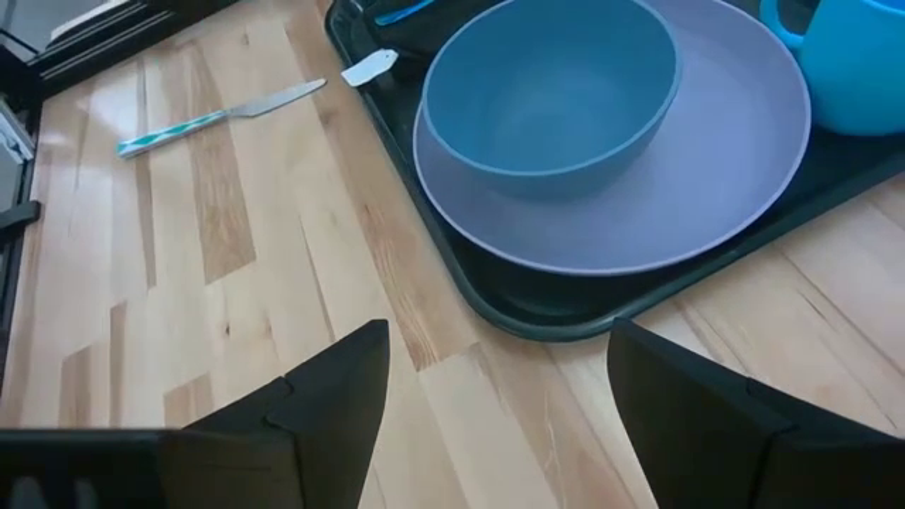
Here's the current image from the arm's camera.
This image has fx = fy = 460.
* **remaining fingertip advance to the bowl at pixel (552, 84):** 26.0 cm.
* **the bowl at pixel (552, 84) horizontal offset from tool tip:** Right by 6.0 cm.
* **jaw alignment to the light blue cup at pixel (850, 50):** Right by 20.5 cm, then up by 7.4 cm.
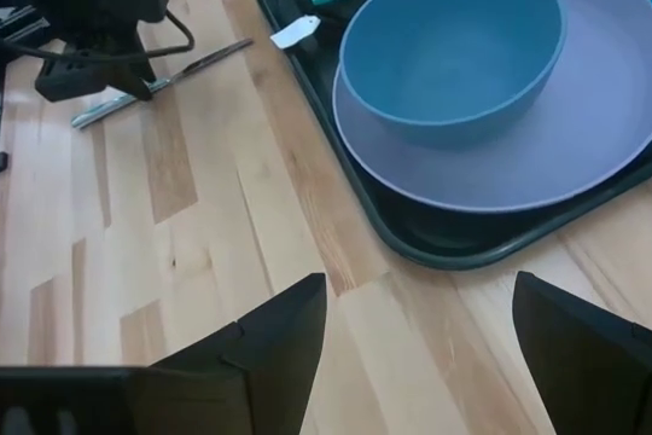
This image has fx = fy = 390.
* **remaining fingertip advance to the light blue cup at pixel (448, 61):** 25.6 cm.
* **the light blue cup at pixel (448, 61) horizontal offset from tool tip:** Right by 4.5 cm.
